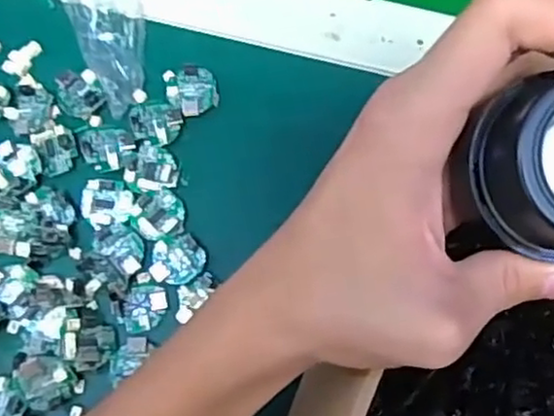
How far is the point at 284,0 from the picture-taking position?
1.217 ft

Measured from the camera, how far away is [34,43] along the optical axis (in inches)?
14.27

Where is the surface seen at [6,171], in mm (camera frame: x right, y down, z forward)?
(-124, -16, 331)

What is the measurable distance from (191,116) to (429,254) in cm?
17.8

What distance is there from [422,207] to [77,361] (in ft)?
0.581

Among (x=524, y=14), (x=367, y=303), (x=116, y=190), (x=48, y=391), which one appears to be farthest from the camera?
(x=116, y=190)

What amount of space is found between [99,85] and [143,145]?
39 mm

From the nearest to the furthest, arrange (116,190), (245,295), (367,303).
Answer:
(367,303), (245,295), (116,190)

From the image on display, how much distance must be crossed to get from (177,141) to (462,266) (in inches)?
6.91

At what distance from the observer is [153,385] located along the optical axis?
0.228m

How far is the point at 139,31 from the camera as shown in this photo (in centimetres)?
35.9

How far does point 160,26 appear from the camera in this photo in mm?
363

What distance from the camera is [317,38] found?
0.356 meters

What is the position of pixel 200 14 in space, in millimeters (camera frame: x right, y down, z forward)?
(-38, -99, 367)

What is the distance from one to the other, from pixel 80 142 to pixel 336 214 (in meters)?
0.177

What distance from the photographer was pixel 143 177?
0.329 m

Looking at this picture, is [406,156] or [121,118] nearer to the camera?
[406,156]

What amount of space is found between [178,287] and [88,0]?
0.491 feet

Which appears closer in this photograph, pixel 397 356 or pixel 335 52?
pixel 397 356

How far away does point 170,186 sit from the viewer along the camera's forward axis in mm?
330

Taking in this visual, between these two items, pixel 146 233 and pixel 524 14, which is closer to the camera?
pixel 524 14

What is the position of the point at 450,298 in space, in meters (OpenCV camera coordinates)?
(0.050, 0.026, 0.190)

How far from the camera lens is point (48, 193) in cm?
32.9
